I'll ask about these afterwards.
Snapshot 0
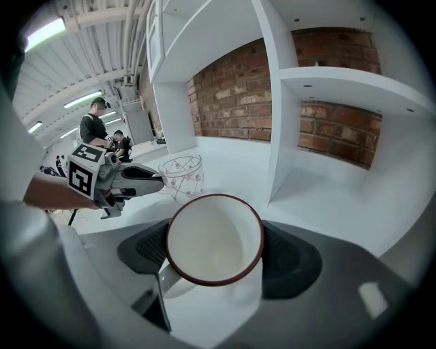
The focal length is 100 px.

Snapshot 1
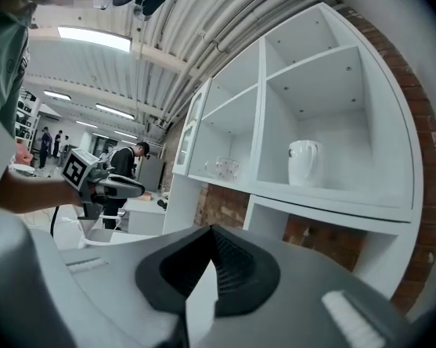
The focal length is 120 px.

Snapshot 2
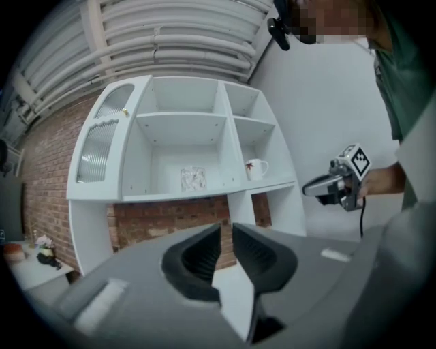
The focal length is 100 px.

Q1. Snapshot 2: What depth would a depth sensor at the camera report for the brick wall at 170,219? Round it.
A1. Around 53 cm

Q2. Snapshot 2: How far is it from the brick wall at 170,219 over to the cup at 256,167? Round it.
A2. Around 53 cm

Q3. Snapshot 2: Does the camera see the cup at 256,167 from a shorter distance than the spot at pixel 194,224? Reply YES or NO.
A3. YES

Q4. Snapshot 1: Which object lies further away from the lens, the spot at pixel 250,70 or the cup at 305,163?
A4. The spot at pixel 250,70

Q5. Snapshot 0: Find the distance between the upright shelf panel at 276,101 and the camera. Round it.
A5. Around 12 cm

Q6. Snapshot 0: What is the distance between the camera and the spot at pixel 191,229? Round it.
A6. Around 8 cm

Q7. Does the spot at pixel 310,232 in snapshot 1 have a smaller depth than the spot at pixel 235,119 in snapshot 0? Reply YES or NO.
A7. YES

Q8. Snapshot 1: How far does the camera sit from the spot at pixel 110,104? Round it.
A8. Around 263 cm

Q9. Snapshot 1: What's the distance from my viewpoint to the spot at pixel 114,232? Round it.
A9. Around 62 cm

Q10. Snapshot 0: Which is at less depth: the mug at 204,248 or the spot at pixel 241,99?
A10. The mug at 204,248

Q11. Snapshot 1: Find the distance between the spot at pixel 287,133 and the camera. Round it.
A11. Around 33 cm

